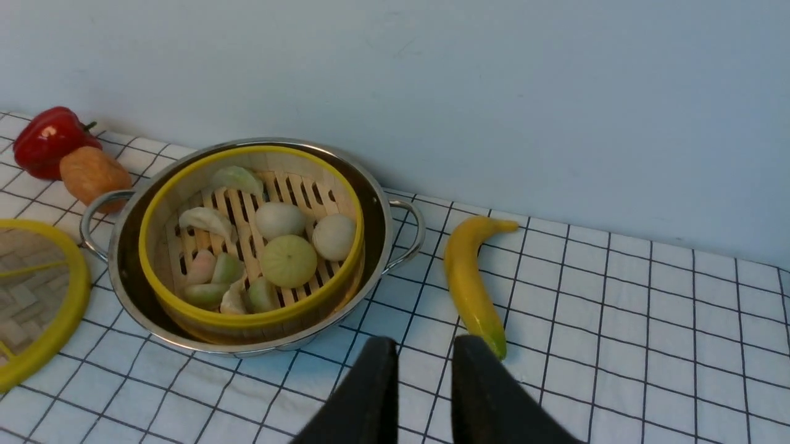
How far does the camera sit from the pot at (x=133, y=288)?
(A) 11.9 inches (B) 20.7 inches
Answer:
B
What does the pot at (x=133, y=288) measure across?
(A) 10.7 inches (B) 39.1 inches (C) 20.5 inches
Answer:
A
